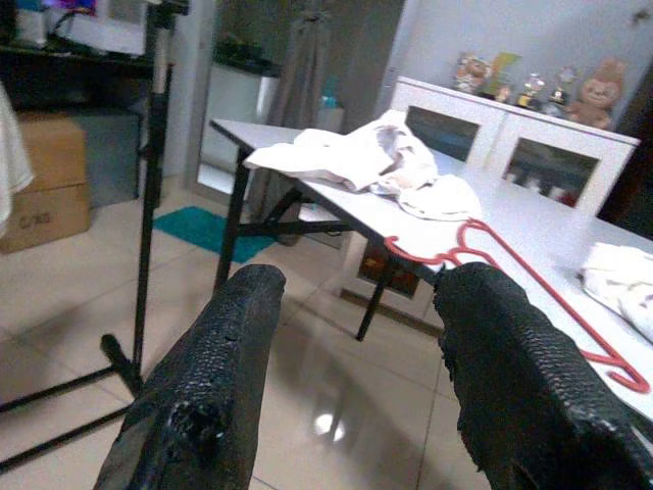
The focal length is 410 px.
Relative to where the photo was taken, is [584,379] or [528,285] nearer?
[584,379]

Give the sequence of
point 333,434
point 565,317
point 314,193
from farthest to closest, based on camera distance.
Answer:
1. point 333,434
2. point 314,193
3. point 565,317

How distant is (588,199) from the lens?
1.360 m

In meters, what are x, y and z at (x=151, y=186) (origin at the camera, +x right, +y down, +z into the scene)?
(-0.370, -0.110, 0.881)

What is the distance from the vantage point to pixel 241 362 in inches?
2.62

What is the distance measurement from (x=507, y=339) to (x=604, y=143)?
4.944ft

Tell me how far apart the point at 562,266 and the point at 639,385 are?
0.851 ft

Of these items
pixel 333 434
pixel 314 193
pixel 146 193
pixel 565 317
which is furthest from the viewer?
pixel 333 434

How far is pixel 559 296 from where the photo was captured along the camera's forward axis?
0.463 meters

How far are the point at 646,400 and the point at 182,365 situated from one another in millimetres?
394

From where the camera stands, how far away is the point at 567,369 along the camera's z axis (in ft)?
0.202

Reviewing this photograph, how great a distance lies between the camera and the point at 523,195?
995 millimetres

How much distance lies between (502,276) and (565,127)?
1.459 metres

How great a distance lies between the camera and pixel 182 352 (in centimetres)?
6.5

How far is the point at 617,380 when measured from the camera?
1.100ft

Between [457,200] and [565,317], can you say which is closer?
[565,317]

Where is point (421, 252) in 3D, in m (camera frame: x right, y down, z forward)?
(0.113, 0.017, 0.485)

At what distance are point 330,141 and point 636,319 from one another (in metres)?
0.580

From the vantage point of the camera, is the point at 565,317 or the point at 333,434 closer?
the point at 565,317

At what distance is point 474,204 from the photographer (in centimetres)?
69.9

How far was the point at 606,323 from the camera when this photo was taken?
438 mm

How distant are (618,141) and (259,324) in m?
1.532

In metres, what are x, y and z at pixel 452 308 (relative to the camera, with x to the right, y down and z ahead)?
(0.029, 0.016, 0.095)
